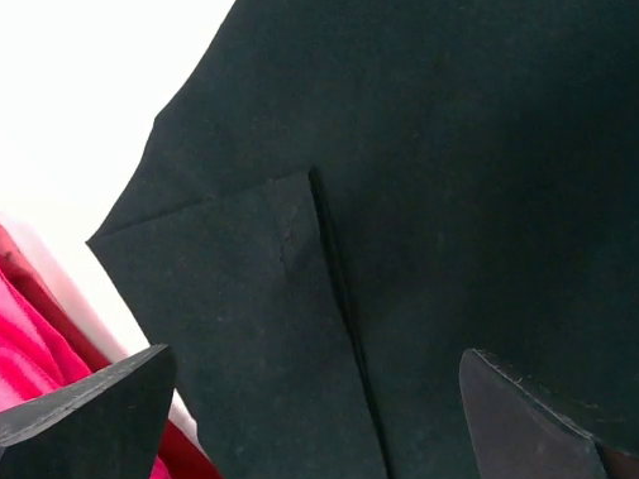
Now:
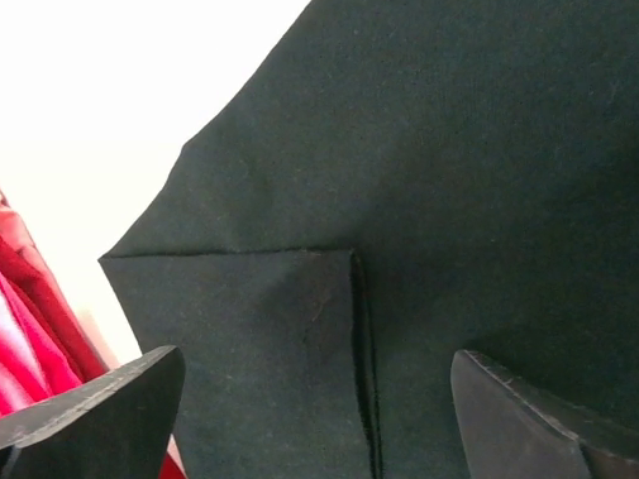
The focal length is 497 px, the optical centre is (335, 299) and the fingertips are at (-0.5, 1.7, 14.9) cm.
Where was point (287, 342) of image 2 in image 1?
[267, 266]
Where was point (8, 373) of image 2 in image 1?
[16, 349]
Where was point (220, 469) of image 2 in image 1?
[223, 406]
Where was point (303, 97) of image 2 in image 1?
[251, 58]
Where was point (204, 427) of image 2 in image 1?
[203, 369]
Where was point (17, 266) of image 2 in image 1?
[6, 268]
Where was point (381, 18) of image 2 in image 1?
out of view
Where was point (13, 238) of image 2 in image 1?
out of view
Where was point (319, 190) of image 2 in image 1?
[274, 130]
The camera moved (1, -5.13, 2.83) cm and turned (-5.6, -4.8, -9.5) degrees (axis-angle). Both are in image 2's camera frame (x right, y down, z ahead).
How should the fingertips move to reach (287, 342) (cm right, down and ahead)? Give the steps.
In image 1: (267, 266)
Lens distortion: small
With the camera's turn undone = (267, 266) rotated by (5.6, 4.8, 9.5) degrees = (319, 210)
Shift in y = 210 - 342 = -132 px
Pixels from centre = 210 - 299 = -89 px
Depth = (focal length * move down - pixels from centre * move ahead) / shift = (497 * (-5.13) - (-89) * 2.83) / (-132) = (-2549.61 - (-251.87)) / (-132) = -2297.74 / (-132) = 17.4 cm
Right of the camera = (x - centre x) * depth / focal length = (287 - 335) * 17.4 / 497 = -1.7 cm
Down from the camera = (y - centre y) * depth / focal length = (342 - 299) * 17.4 / 497 = 1.5 cm
From the fingertips = (right, down, depth) - fingertips = (-1.7, 1.5, 17.4) - (-0.5, 1.7, 14.9) = (-1.2, -0.2, 2.5) cm
Between the fingers? no
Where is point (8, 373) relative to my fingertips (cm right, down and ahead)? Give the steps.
In image 1: (16, 349)
Lens distortion: small
With the camera's turn undone = (16, 349) rotated by (5.6, 4.8, 9.5) degrees = (72, 252)
Shift in y = 252 - 373 = -121 px
Pixels from centre = 252 - 299 = -47 px
Depth = (focal length * move down - pixels from centre * move ahead) / shift = (497 * (-5.13) - (-47) * 2.83) / (-121) = (-2549.61 - (-133.01)) / (-121) = -2416.6 / (-121) = 20.0 cm
Right of the camera ≈ -13.4 cm
Down from the camera ≈ 3.0 cm
From the fingertips = (right, down, depth) - fingertips = (-13.4, 3.0, 20.0) - (-0.5, 1.7, 14.9) = (-12.9, 1.3, 5.1) cm
Between the fingers? no
